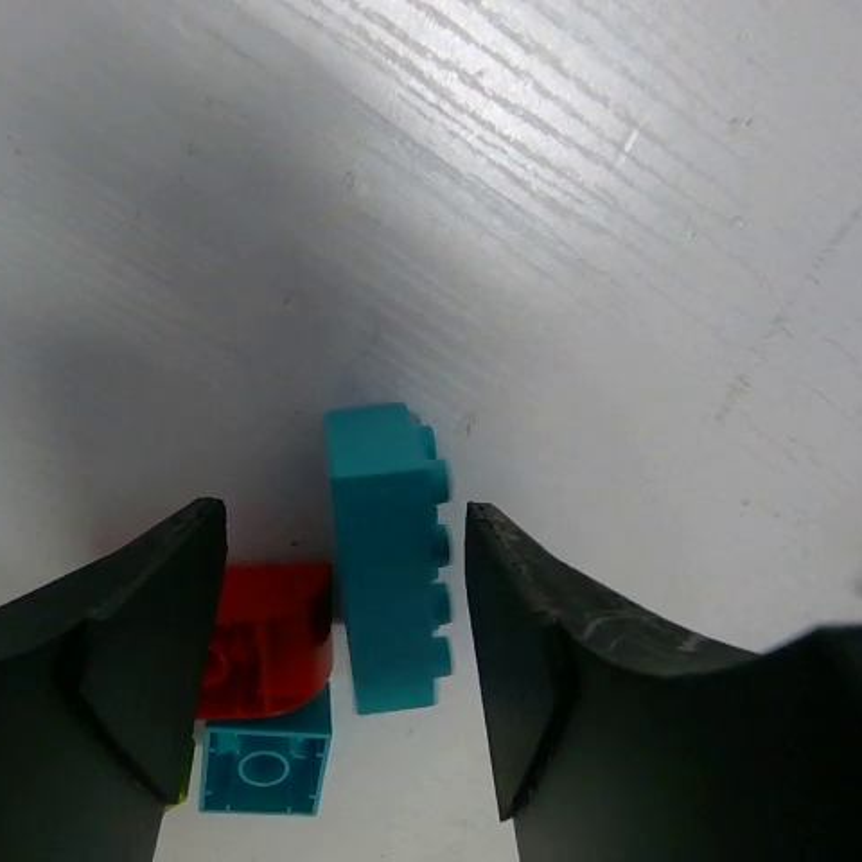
The red brick at (264, 640), relative to the gripper: left side or right side?
Left!
How far apart are the jaw tips and the small blue brick at (264, 773), in cm? Roughly is fine.
8 cm away.
The light blue brick at (388, 566) sideways from the fingers: how far, in cm? Roughly is fine.
Probably 1 cm to the right.
